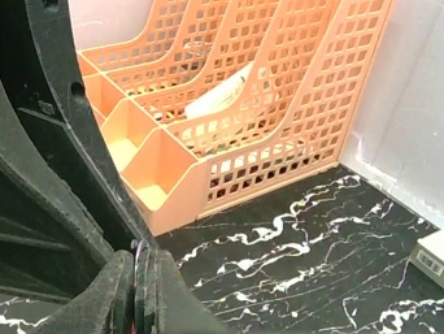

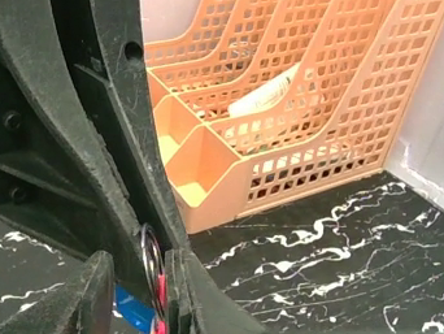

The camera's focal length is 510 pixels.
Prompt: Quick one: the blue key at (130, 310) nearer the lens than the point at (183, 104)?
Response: yes

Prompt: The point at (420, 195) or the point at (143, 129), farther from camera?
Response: the point at (420, 195)

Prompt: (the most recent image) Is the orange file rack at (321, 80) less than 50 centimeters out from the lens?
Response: no

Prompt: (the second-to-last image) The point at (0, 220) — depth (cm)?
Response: roughly 16.9 centimeters

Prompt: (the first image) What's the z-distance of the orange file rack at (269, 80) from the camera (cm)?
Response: roughly 69.5 centimeters

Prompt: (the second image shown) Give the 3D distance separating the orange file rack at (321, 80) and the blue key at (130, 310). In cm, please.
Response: roughly 57.6 centimeters

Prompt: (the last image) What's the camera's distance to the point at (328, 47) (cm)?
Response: roughly 66.7 centimeters

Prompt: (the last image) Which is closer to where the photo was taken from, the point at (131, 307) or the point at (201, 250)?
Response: the point at (131, 307)

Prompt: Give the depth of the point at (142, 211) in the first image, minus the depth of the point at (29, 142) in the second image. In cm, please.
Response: 40.3 centimeters

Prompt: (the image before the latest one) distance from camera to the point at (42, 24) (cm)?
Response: roughly 16.6 centimeters

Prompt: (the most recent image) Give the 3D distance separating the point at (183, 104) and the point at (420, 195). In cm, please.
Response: roughly 33.9 centimeters

